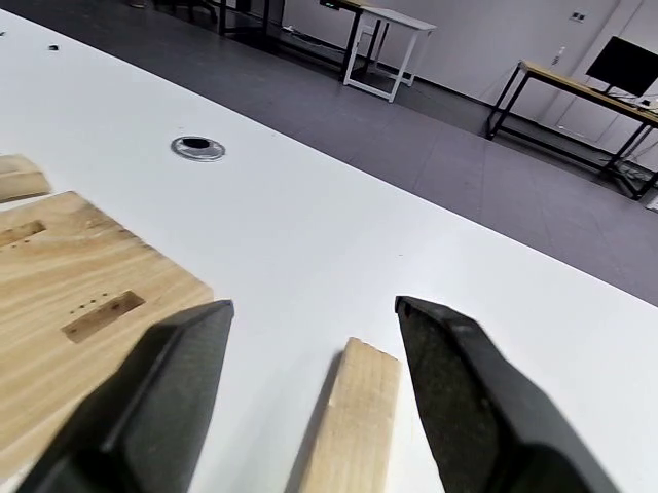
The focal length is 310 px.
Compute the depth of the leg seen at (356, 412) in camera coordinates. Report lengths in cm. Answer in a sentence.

The distance between the lens and the leg seen at (356, 412) is 15.4cm.

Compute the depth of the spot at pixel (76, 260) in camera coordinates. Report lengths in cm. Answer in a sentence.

The distance between the lens and the spot at pixel (76, 260) is 18.9cm.

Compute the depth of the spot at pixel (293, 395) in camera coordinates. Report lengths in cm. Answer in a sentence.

The distance between the lens and the spot at pixel (293, 395) is 18.1cm.

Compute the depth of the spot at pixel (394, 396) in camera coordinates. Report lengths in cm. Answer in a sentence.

The distance between the lens and the spot at pixel (394, 396) is 16.5cm.

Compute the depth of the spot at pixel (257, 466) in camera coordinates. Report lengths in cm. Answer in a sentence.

The distance between the lens and the spot at pixel (257, 466) is 15.1cm.

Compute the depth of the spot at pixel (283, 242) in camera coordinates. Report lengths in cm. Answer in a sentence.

The distance between the lens and the spot at pixel (283, 242) is 27.7cm.

